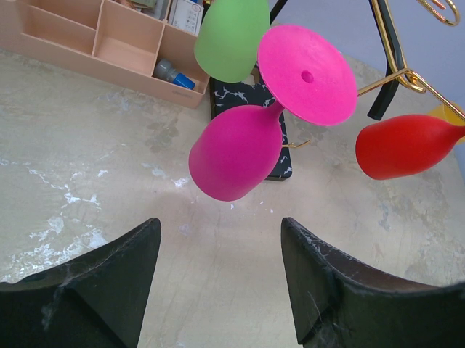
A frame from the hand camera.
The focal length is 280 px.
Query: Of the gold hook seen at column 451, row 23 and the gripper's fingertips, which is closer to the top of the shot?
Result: The gold hook seen at column 451, row 23
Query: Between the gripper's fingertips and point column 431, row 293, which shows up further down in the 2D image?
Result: Point column 431, row 293
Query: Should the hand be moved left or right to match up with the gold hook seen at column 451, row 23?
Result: Right
